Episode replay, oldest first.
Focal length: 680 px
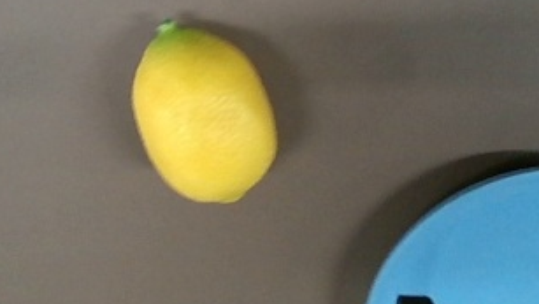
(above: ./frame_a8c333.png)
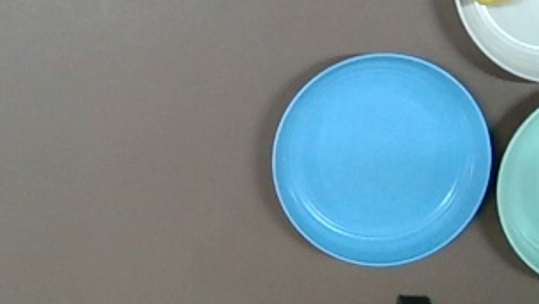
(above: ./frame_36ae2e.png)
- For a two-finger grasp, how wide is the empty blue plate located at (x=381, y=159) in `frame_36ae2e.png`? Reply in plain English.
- 7.8 in or so.
